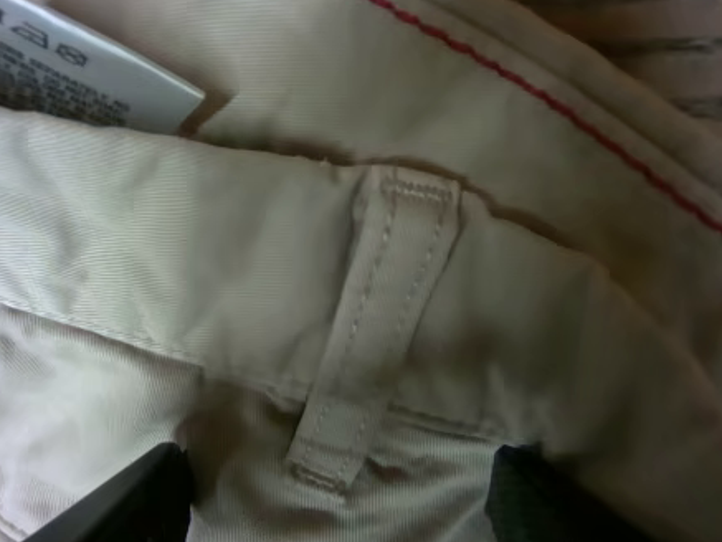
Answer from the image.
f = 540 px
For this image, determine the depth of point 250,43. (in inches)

It's about 3.3 inches away.

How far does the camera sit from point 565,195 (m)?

Depth: 0.081 meters.

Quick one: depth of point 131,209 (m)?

Approximately 0.087 meters.

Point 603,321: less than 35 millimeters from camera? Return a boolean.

false

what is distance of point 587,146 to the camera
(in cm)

Somewhere near 7.9 centimeters.

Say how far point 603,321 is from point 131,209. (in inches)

The distance is about 3.0 inches.

